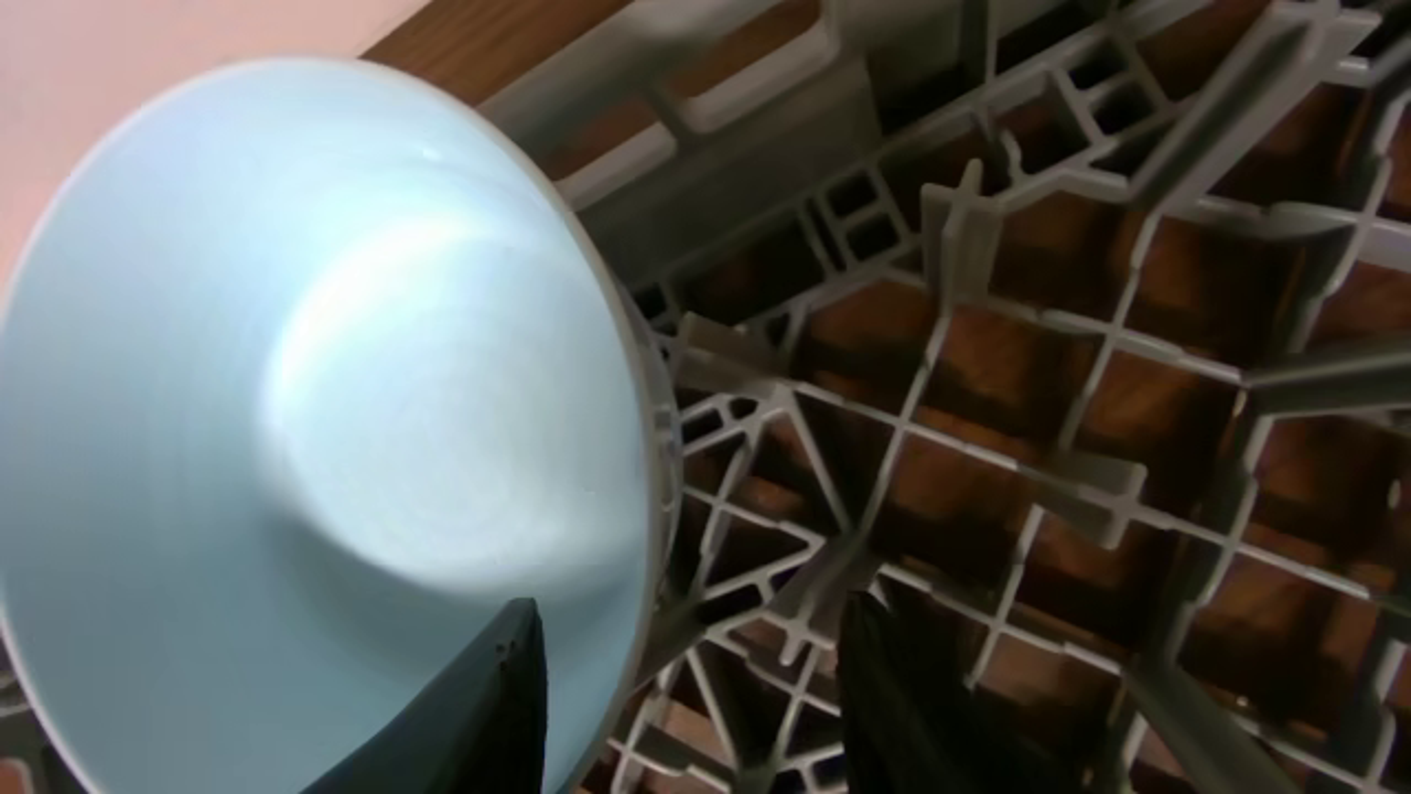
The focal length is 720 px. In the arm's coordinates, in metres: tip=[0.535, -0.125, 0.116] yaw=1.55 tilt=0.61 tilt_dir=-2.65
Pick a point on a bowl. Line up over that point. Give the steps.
Bowl: pixel (334, 376)
Where the gripper would land: (823, 561)
Offset right in the picture ≈ -0.086 m
Offset up in the picture ≈ 0.042 m
Picture right, in the arm's axes = (cos(yaw), sin(yaw)) = (cos(1.55), sin(1.55)) = (0.021, 1.000)
Picture up, in the arm's axes = (-sin(yaw), cos(yaw)) = (-1.000, 0.021)
Move = offset right · picture right + offset up · picture up = -0.086 · (0.021, 1.000) + 0.042 · (-1.000, 0.021) = (-0.044, -0.085) m
Target = tip + move = (0.535, -0.125) + (-0.044, -0.085) = (0.491, -0.210) m
Distance to move = √((-0.044)² + (-0.085)²) = 0.096 m
Lined up already (within 0.02 m)? 0.096 ≥ 0.02, so no
